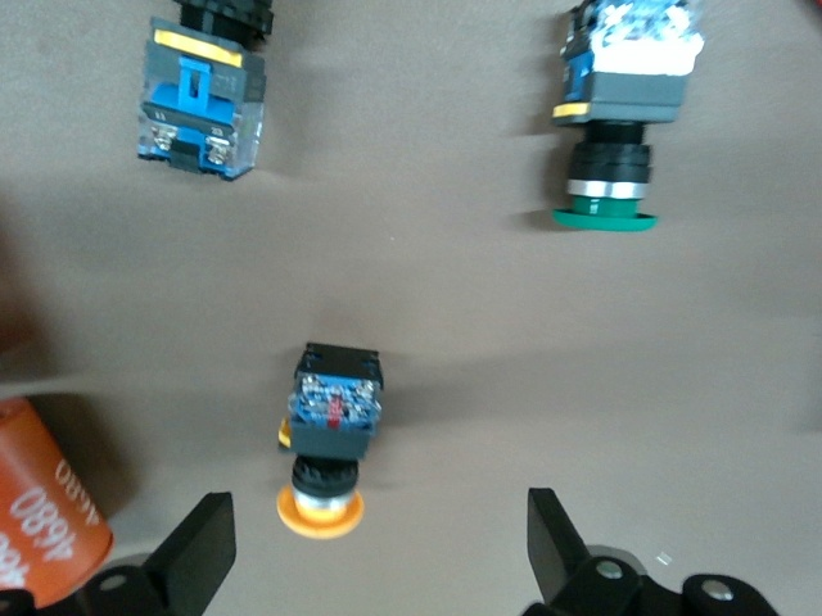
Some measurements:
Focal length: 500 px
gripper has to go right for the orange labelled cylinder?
No
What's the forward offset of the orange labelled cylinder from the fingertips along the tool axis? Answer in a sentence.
Along where the gripper points, the separation between its tips and the orange labelled cylinder is 3.7 cm.
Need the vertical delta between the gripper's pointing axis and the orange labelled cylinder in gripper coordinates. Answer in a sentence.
Measured in the wrist cam image, the orange labelled cylinder's vertical distance from the end effector's aim line is 3.3 cm down.
